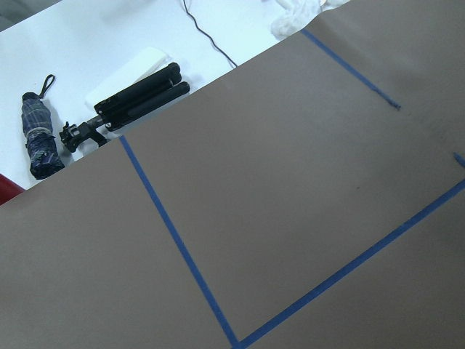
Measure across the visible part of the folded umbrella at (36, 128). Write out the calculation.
Real size ~ 6.3 cm
Edges: (22, 130), (52, 126)
Apparent size = sqrt((52 - 22)**2 + (130 - 126)**2) = 30 px
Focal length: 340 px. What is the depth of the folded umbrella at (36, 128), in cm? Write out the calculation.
Depth = focal length * real size / apparent size = 340 * 6.3 / 30 = 71.4 cm
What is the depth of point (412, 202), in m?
0.473
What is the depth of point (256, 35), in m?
0.810
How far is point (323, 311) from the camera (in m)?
0.425
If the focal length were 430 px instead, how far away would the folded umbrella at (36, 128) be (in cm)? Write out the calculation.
Depth = focal length * real size / apparent size = 430 * 6.3 / 30 = 90.3 cm
